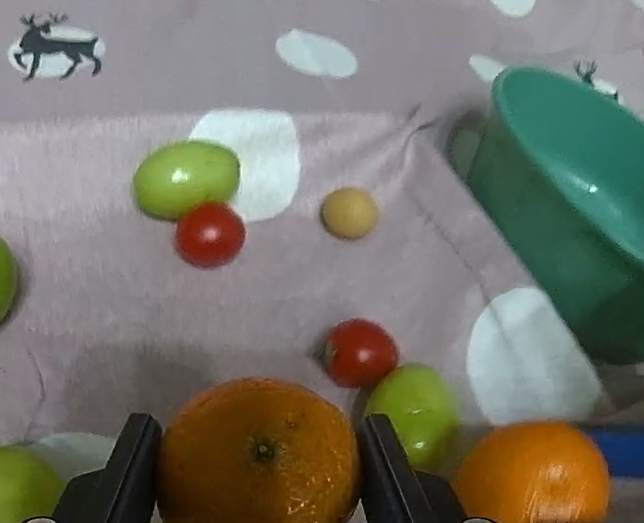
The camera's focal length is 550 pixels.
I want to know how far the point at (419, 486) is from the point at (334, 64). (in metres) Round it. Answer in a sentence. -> In the real scene, the point at (419, 486) and the point at (334, 64) are separated by 0.38 metres, point to point.
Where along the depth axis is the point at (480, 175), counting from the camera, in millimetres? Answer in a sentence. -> The distance between the lens and the point at (480, 175) is 298 millimetres.
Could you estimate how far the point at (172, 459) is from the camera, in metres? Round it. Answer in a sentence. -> From the lens, the point at (172, 459) is about 0.10 metres away.
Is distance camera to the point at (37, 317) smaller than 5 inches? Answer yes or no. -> no
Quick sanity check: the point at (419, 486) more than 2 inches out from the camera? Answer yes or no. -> yes
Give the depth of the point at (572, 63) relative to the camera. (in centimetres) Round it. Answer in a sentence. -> The camera sees the point at (572, 63) at a depth of 61 centimetres.
